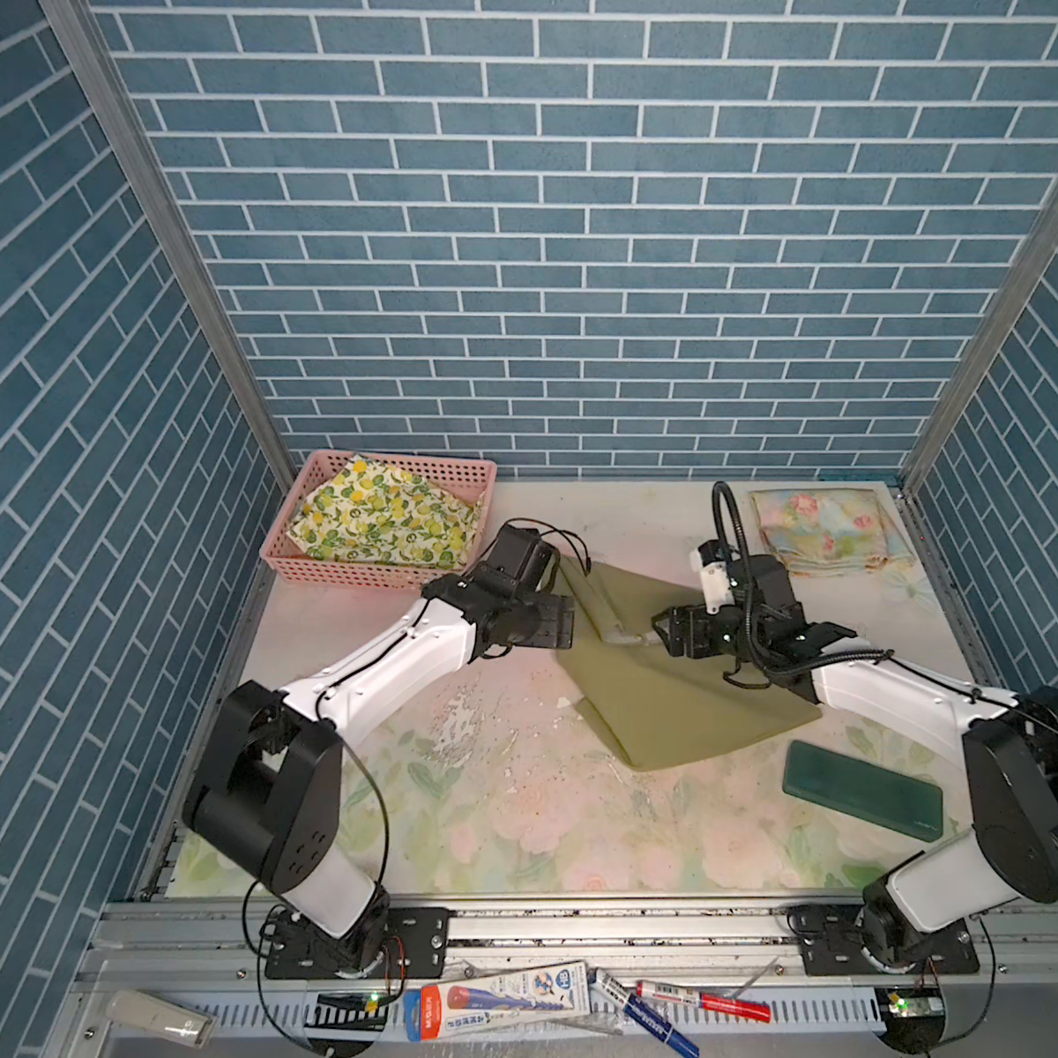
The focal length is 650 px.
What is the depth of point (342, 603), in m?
1.058
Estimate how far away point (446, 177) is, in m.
0.858
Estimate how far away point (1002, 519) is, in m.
1.021
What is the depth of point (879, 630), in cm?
103.8
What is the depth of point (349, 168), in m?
0.851
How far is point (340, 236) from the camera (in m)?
0.917
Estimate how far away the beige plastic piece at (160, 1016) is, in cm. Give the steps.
Real size ≈ 11.5 cm
Opposite edges: (107, 997), (213, 1034)
Apparent size = √((213 - 107)² + (1034 - 997)²) = 112 px
Distance = focal length · real size / apparent size = 650 · 11.5 / 112 = 66.7 cm
